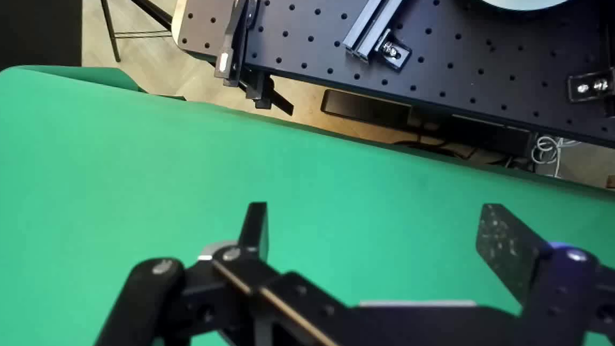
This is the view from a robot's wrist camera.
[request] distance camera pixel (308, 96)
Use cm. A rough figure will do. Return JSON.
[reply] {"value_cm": 136}
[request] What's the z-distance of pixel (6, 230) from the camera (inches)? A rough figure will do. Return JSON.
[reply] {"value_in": 22}
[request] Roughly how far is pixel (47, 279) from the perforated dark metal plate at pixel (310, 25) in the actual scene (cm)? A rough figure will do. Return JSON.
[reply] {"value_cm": 50}
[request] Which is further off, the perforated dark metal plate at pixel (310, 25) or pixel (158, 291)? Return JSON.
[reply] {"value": "perforated dark metal plate at pixel (310, 25)"}
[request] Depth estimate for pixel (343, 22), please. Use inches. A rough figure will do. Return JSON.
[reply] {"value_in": 18}
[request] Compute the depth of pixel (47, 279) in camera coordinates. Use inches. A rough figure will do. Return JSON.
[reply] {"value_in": 22}
